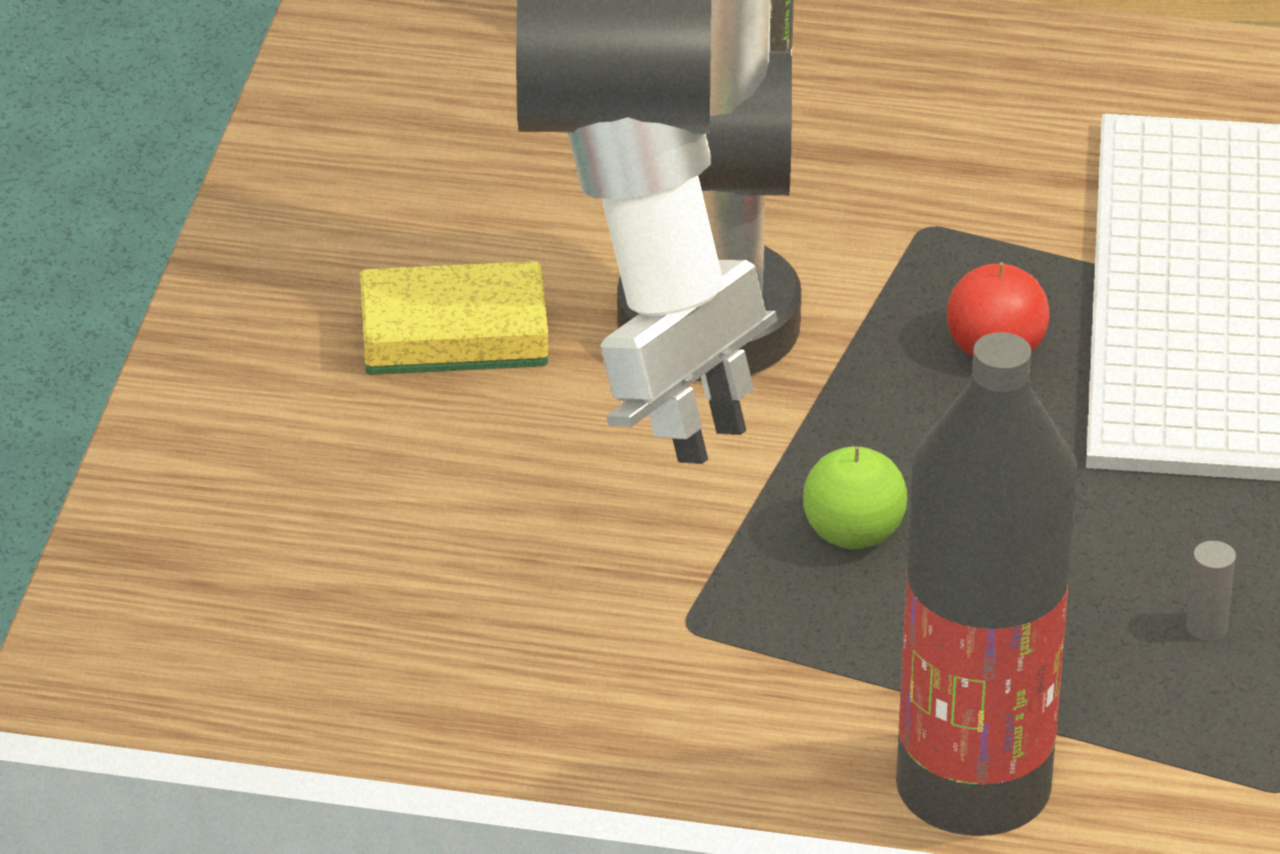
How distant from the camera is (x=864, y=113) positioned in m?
3.132

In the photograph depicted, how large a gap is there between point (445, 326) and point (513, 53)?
342 millimetres

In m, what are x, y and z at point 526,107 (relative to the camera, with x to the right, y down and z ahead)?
(-0.056, -0.158, 2.306)

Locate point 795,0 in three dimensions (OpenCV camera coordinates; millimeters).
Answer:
(108, -296, 3236)

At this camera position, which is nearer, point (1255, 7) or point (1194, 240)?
point (1194, 240)

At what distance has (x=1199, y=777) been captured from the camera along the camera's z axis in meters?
2.634

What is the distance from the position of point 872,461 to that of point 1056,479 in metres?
0.312

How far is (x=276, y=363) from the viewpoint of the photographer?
2.921 metres

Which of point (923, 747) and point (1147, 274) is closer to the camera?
point (923, 747)

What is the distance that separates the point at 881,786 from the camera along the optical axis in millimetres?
2627

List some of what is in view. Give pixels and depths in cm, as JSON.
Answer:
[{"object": "keyboard", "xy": [1186, 299], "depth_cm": 294.5}, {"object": "sponge", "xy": [453, 318], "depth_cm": 291.1}]

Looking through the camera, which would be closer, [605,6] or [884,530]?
[605,6]

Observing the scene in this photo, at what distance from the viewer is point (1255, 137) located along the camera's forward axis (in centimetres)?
308.6

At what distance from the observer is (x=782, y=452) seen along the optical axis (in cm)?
285.5

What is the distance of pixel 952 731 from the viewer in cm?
255.1

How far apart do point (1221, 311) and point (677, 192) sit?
2.270 ft

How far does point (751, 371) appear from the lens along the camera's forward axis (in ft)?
9.535

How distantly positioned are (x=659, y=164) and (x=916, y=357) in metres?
0.632
